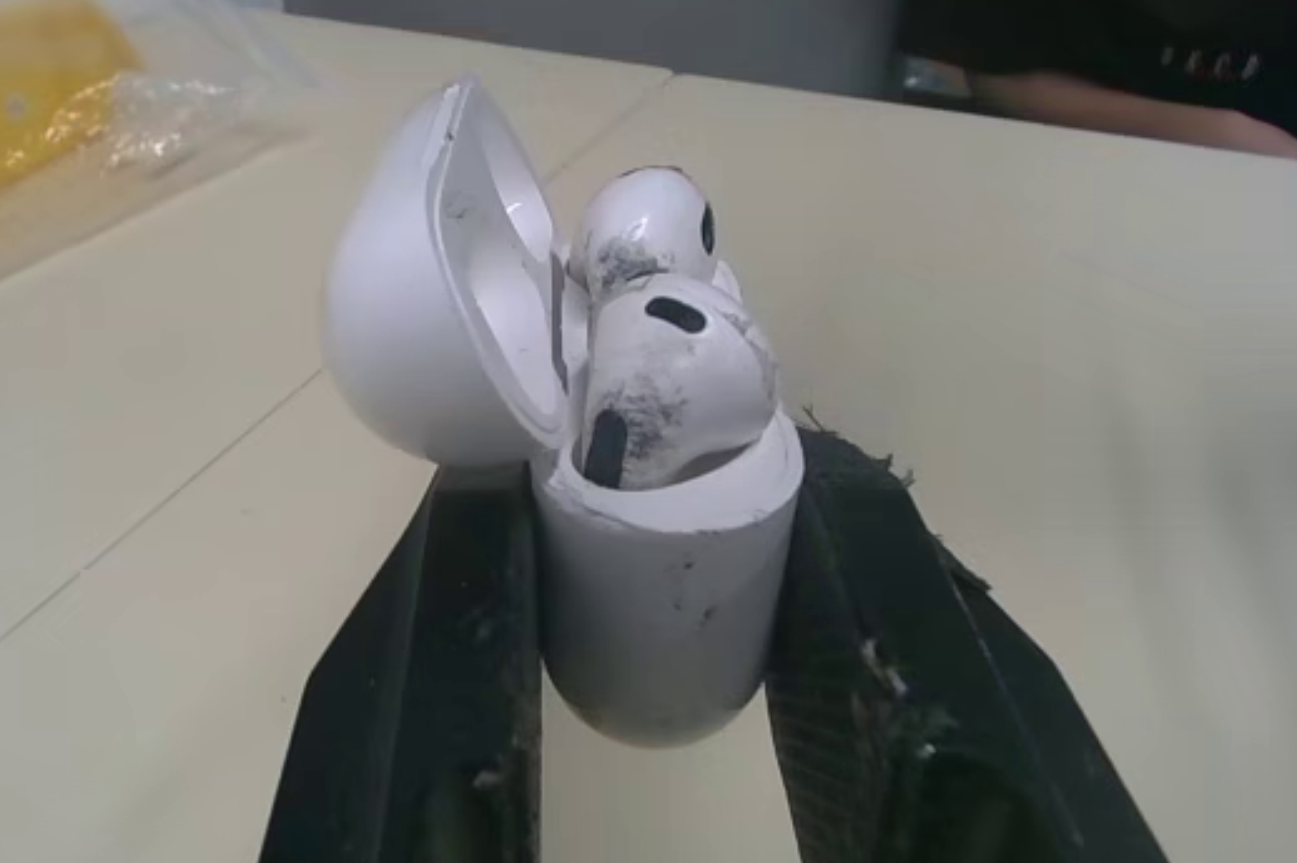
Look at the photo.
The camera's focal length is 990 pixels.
(1) width of the white earbud at pixel (681, 395)?
Solution: 1.3 cm
(2) So how far away from us is the white earbud at pixel (681, 395) in this picture?
Solution: 6.6 cm
